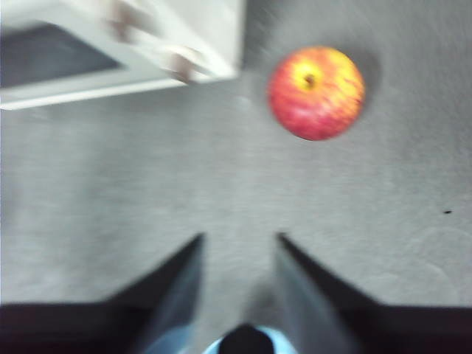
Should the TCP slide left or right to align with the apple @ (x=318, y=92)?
right
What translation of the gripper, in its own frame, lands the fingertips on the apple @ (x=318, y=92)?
right 5.8 centimeters, then up 4.0 centimeters, then forward 14.2 centimeters
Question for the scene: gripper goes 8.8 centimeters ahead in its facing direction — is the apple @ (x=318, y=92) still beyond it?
yes
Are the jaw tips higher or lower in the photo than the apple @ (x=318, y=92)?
lower
